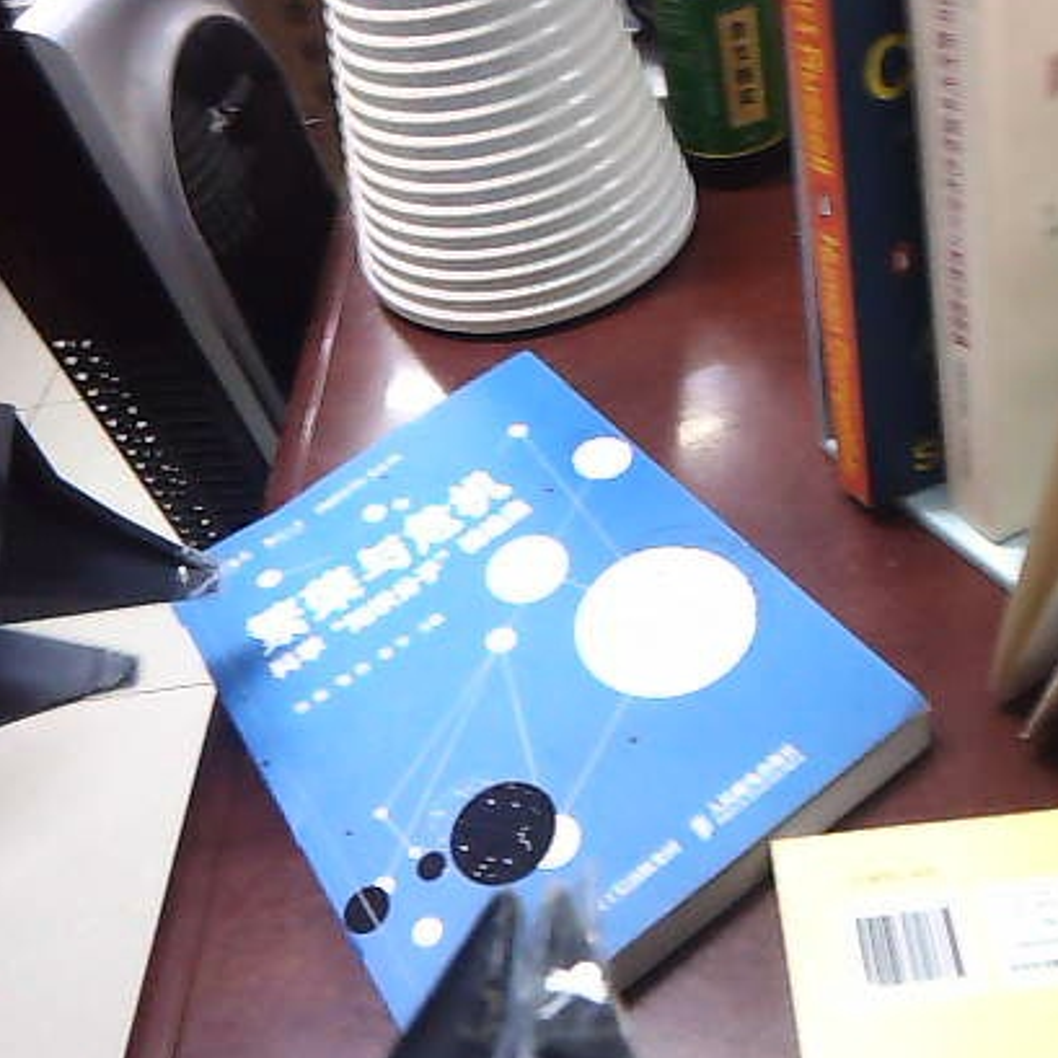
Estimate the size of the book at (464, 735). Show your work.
Physical size ≈ 17.5 cm
Endpoints: (298, 844), (754, 548)
Size in the image = sqrt((754 - 298)^2 + (844 - 548)^2) = 544 px
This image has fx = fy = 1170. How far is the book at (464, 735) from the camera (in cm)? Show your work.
Distance = focal length * physical size / size in the image = 1170 * 17.5 / 544 = 37.6 cm
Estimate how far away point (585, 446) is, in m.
0.459
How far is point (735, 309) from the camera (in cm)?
51.8
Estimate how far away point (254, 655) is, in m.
0.417
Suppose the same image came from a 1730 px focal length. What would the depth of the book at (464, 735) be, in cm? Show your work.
Distance = focal length * physical size / size in the image = 1730 * 17.5 / 544 = 55.7 cm
